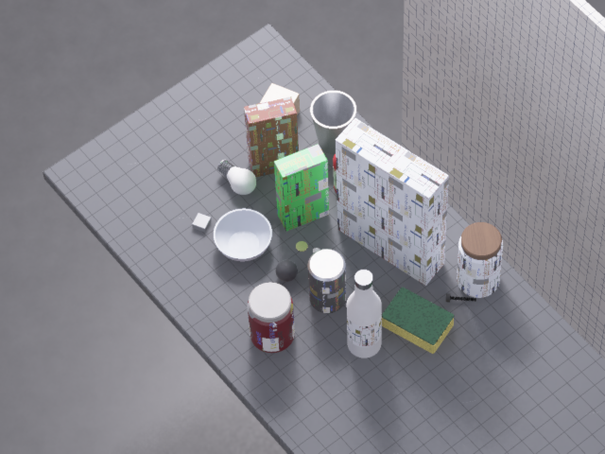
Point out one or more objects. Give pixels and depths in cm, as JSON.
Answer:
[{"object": "box", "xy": [391, 200], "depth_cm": 385.0}, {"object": "bottle", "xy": [364, 317], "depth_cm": 381.2}]

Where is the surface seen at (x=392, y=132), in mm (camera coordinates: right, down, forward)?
(213, -222, 5261)

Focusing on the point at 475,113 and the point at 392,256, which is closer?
the point at 392,256

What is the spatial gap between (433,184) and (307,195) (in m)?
0.317

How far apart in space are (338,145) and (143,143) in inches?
20.05

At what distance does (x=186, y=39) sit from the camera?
542.1 cm

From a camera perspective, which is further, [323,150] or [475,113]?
[475,113]

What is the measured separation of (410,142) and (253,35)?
2.729ft

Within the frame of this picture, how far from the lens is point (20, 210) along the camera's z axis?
5177 mm

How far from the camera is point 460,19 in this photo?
4.467 m

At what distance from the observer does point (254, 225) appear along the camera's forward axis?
4.067 metres

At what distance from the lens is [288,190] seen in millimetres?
3962

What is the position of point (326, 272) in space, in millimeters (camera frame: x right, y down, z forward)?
(42, 80, 3885)

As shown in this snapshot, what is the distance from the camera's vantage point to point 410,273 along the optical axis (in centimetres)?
401.0

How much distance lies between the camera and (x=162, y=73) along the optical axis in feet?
17.618

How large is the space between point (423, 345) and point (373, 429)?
0.595ft

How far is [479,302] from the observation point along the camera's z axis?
398.6 centimetres

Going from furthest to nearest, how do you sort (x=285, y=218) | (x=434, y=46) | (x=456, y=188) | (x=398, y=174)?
(x=456, y=188) → (x=434, y=46) → (x=285, y=218) → (x=398, y=174)
